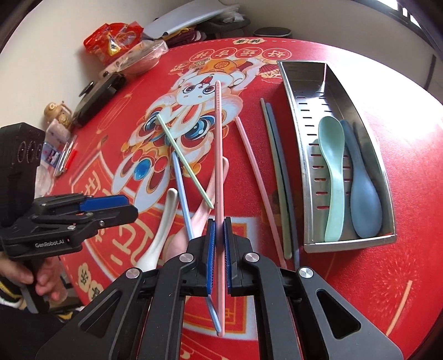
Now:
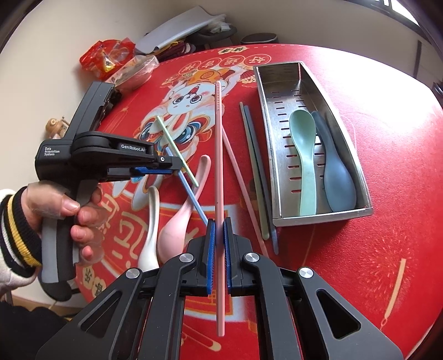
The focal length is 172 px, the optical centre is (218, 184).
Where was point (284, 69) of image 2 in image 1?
[308, 68]
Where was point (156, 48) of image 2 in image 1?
[165, 33]
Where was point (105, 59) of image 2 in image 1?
[111, 42]
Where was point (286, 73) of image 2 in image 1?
[309, 72]
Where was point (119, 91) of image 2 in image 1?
[123, 76]
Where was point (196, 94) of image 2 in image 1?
[210, 84]
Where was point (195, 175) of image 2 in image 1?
[210, 178]
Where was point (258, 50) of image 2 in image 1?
[276, 44]
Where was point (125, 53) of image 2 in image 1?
[131, 37]
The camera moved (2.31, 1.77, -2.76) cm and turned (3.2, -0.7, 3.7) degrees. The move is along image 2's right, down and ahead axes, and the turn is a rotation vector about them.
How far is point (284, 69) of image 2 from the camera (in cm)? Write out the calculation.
In image 1: (308, 68)
Lens distortion: too large to triangulate
Estimated depth ≈ 24.9 cm
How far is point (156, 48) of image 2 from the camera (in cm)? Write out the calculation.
In image 1: (165, 33)
Lens distortion: too large to triangulate
Estimated depth ≈ 61.6 cm
